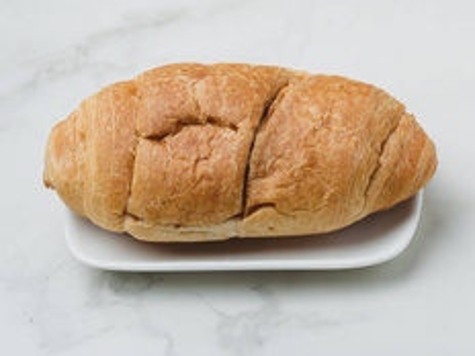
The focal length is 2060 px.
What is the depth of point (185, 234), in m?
0.730
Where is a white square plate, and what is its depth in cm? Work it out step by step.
Location: (252, 250)
Opposite edges: (76, 254), (412, 234)
Apparent size = √((412 − 76)² + (254 − 234)²) = 337 px
Real size ≈ 12.1 cm
Depth = focal length × real size ÷ apparent size = 2060 × 12.1 ÷ 337 = 74.0 cm
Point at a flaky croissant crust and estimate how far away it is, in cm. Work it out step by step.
Location: (236, 154)
Opposite edges: (48, 158), (433, 150)
Apparent size = √((433 − 48)² + (158 − 150)²) = 385 px
Real size ≈ 13.6 cm
Depth = focal length × real size ÷ apparent size = 2060 × 13.6 ÷ 385 = 72.8 cm
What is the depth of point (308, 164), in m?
0.725
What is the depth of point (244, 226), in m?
0.728
